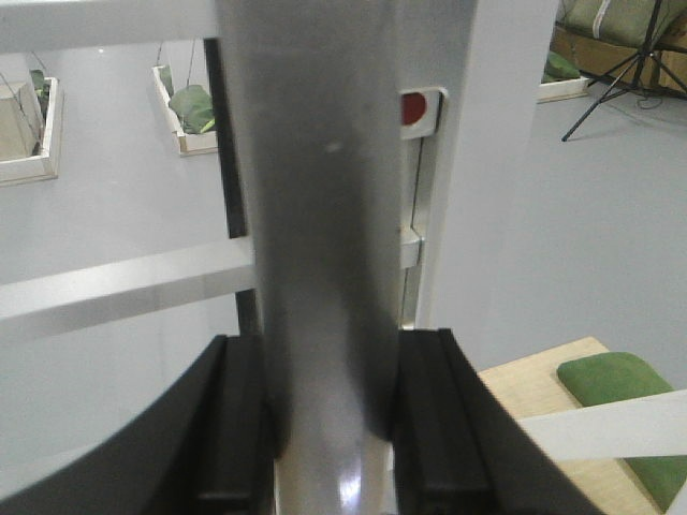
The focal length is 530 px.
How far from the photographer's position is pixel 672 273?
5.331 feet

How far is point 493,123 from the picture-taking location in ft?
0.808

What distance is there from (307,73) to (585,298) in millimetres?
1640

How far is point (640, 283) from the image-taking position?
1.585 metres

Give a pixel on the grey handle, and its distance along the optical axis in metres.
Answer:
(322,216), 0.079 metres

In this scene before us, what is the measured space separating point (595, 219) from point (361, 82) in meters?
2.037

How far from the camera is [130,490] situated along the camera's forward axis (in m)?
0.066

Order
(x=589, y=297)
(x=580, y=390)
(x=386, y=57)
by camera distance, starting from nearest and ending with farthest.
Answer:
1. (x=386, y=57)
2. (x=580, y=390)
3. (x=589, y=297)

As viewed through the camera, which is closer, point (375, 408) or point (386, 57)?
point (386, 57)

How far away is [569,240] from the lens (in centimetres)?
177.6

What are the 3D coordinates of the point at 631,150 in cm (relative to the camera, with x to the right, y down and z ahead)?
(131.6, -36.6, 235.7)

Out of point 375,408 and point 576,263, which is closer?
point 375,408

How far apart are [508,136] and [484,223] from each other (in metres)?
0.044

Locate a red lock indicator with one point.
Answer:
(413,107)

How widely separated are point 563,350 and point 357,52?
1395 millimetres

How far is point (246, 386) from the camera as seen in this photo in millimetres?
94

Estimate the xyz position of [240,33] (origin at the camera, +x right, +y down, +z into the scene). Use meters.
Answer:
(-0.012, -0.026, 0.069)

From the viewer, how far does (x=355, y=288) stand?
0.084m

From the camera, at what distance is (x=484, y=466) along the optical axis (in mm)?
73
